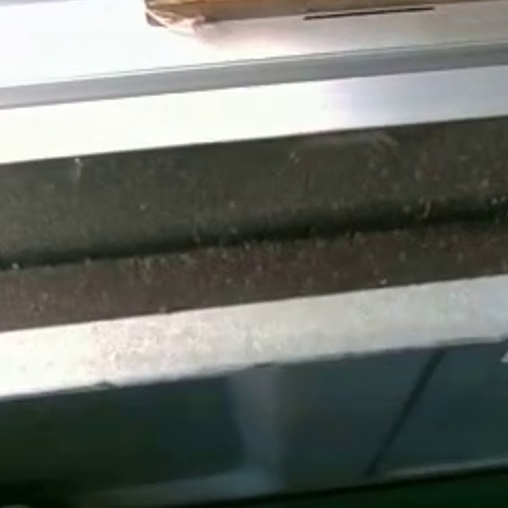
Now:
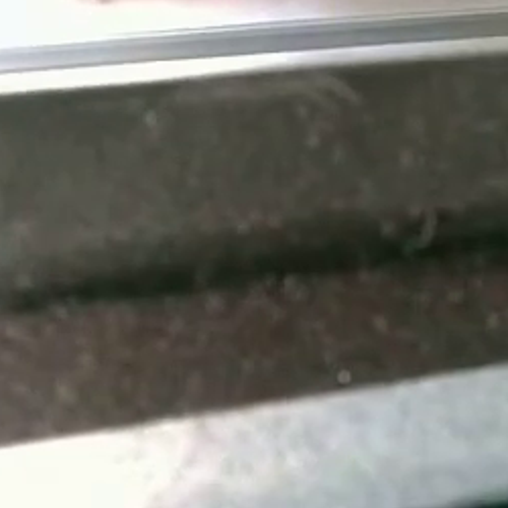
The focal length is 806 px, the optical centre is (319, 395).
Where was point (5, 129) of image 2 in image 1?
[225, 159]
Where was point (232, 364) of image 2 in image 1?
[328, 273]
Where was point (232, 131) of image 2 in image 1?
[332, 160]
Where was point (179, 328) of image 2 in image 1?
[304, 255]
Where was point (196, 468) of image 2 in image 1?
[309, 320]
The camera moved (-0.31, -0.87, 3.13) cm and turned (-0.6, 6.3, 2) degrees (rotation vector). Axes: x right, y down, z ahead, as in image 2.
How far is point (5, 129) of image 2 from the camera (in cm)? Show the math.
Same point in image 1: (225, 159)
Lens distortion: small
Corrected for the turn = (225, 159) rotated by (0.6, -6.3, -2) degrees = (125, 150)
Disparity in x = 125 - 5 = 120 px
Pixels from centre = 125 - 319 = -194 px
Depth = (focal length · move right - pixels from centre · move ahead) / disparity = (806 · (-0.31) - (-194) · 3.13) / 120 = (-249.86 - (-607.22)) / 120 = 357.36 / 120 = 3.0 cm
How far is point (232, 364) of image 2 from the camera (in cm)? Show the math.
Same point in image 1: (328, 273)
Lens distortion: small
Corrected for the turn = (328, 273) rotated by (0.6, -6.3, -2) degrees = (235, 265)
Disparity in y = 265 - 364 = -99 px
Pixels from centre = 265 - 395 = -130 px
Depth = (focal length · move down - pixels from centre · move ahead) / disparity = (806 · (-0.87) - (-130) · 3.13) / (-99) = (-701.22 - (-406.9)) / (-99) = -294.32 / (-99) = 3.0 cm
